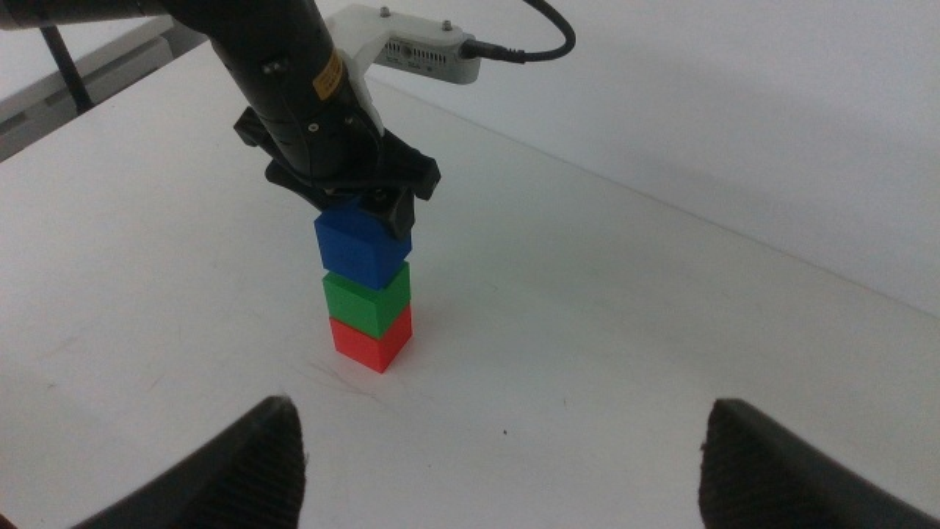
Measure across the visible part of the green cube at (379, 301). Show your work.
True size ≈ 6.8 cm
Edge pixels: (328, 308), (411, 297)
Apparent size = sqrt((411 - 328)^2 + (308 - 297)^2) = 84 px
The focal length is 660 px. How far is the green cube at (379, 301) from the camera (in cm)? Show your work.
Depth = focal length * true size / apparent size = 660 * 6.8 / 84 = 53.4 cm
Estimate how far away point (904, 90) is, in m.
0.538
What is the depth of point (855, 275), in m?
0.675
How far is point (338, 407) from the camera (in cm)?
56.3
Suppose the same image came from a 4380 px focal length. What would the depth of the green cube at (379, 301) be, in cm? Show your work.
Depth = focal length * true size / apparent size = 4380 * 6.8 / 84 = 354.6 cm
